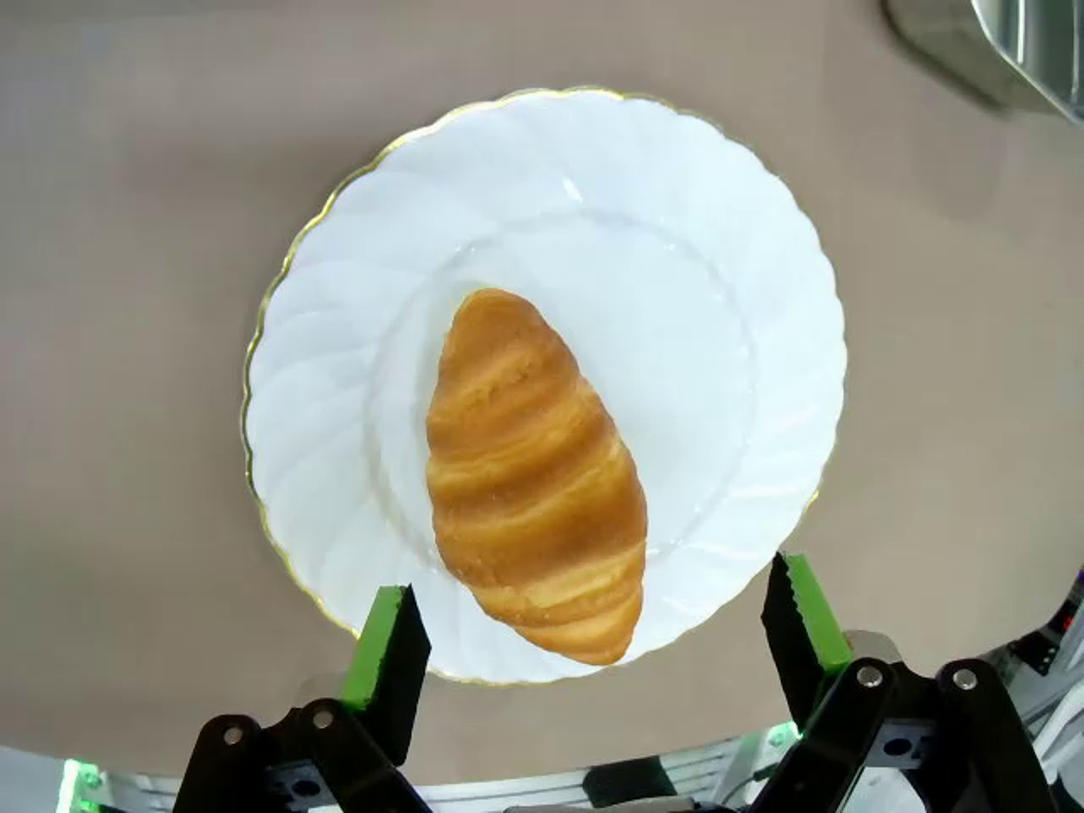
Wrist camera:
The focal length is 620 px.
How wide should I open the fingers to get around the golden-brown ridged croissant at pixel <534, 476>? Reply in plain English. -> The golden-brown ridged croissant at pixel <534, 476> has a width of 6.6 centimetres.
